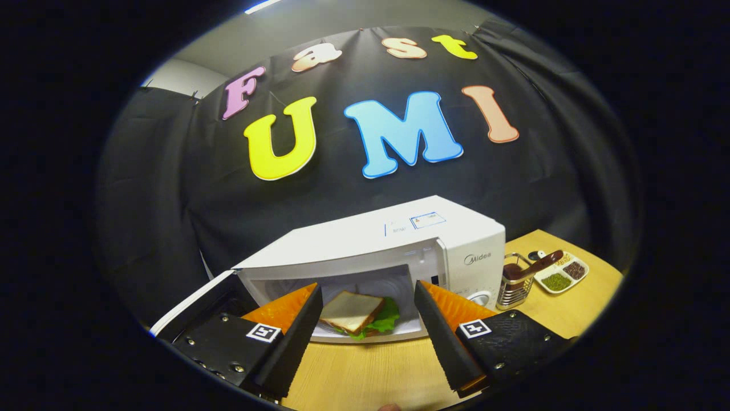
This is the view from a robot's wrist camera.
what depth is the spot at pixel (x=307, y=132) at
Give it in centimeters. The spot at pixel (x=307, y=132) sits about 55.0 cm away.
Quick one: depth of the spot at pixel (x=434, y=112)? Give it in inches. Estimated at 20.3 in.
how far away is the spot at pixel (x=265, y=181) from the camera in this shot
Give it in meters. I'd estimate 0.586 m.
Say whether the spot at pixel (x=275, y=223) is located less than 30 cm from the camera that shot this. No
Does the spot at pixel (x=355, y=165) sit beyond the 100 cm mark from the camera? No
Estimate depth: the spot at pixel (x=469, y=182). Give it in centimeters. Roughly 52.2 cm from the viewpoint.
